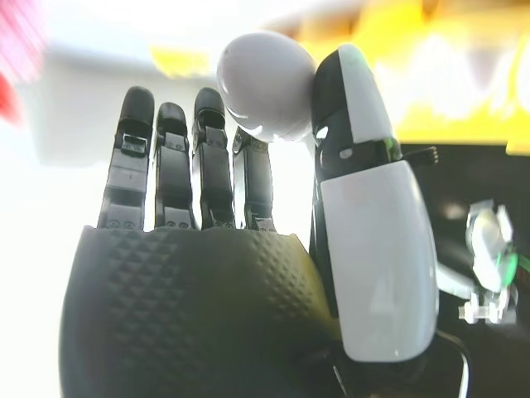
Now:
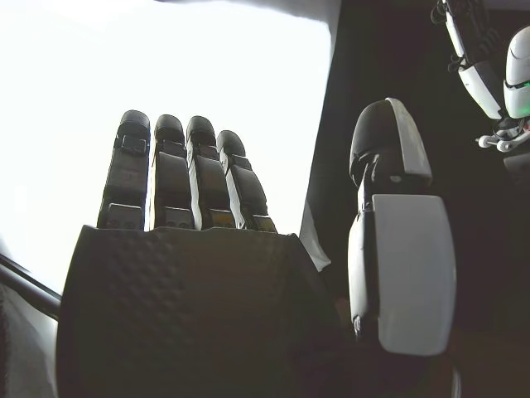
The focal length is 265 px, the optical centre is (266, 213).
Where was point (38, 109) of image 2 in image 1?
[44, 283]
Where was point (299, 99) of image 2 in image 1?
[293, 218]
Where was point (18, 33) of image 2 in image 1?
[29, 219]
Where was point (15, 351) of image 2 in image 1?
out of view
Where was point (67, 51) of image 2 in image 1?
[73, 226]
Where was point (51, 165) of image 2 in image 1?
[54, 332]
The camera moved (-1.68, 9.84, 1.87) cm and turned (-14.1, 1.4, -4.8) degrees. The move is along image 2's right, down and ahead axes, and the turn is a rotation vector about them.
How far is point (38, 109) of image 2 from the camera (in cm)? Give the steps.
In image 1: (44, 283)
Lens distortion: too large to triangulate
Depth ≈ 26.9 cm
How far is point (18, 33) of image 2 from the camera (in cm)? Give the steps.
In image 1: (29, 219)
Lens distortion: too large to triangulate
Depth ≈ 24.2 cm
